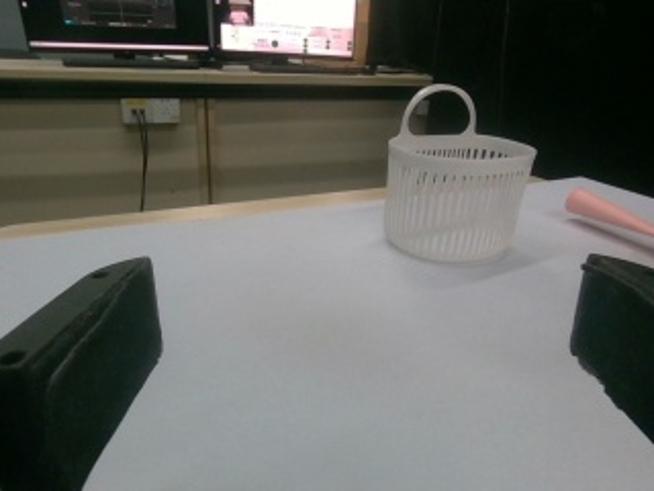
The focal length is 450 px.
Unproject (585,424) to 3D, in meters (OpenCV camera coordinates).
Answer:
(0.134, 0.093, 0.229)

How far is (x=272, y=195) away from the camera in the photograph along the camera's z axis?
1657mm

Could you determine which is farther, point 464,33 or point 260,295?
point 464,33

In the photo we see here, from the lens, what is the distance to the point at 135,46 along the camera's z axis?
1589 millimetres

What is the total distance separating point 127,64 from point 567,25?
4.358 feet

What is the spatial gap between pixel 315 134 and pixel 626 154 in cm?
95.8

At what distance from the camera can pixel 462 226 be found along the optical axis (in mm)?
371

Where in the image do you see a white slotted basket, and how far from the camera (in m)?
(456, 201), 0.361 m

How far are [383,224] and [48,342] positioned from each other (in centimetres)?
38.1

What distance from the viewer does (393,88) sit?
1.653m

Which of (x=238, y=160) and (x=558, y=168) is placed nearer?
(x=558, y=168)

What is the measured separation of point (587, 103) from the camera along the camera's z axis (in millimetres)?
1170

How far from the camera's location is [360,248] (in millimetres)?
406

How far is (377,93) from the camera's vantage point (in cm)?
163.9

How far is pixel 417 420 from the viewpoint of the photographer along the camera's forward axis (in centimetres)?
22.5

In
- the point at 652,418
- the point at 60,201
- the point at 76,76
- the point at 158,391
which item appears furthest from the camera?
the point at 60,201

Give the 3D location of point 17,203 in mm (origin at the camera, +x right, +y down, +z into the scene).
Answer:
(-918, -124, 1294)

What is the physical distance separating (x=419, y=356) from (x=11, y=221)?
1448 mm
